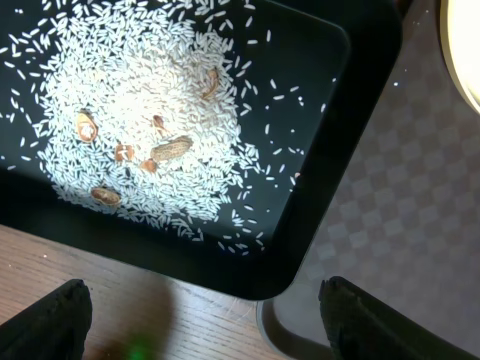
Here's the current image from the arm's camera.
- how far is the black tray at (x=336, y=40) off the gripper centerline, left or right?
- Right: 83 mm.
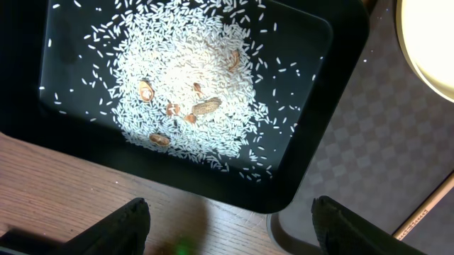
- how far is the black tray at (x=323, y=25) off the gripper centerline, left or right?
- Right: 83 mm.
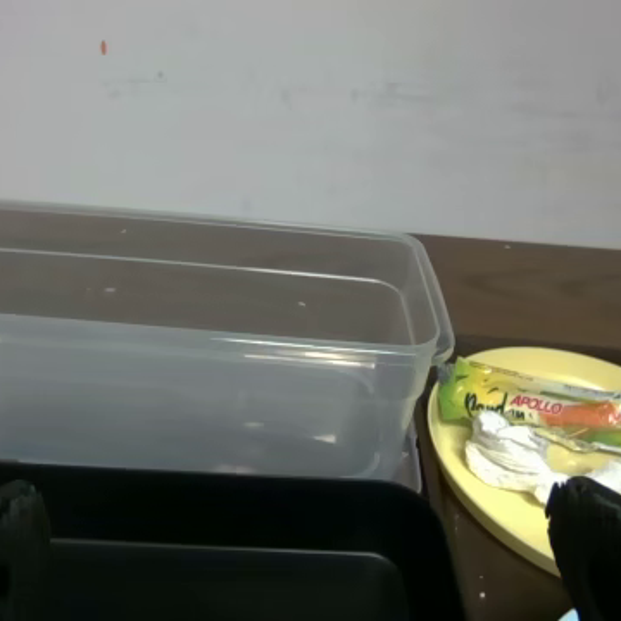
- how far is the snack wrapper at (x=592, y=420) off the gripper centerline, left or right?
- Right: 185 mm.
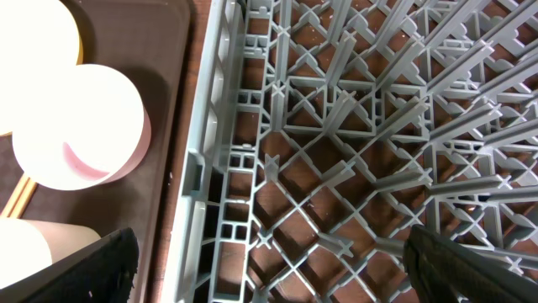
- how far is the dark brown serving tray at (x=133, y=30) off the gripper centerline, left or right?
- Left: 160 mm.
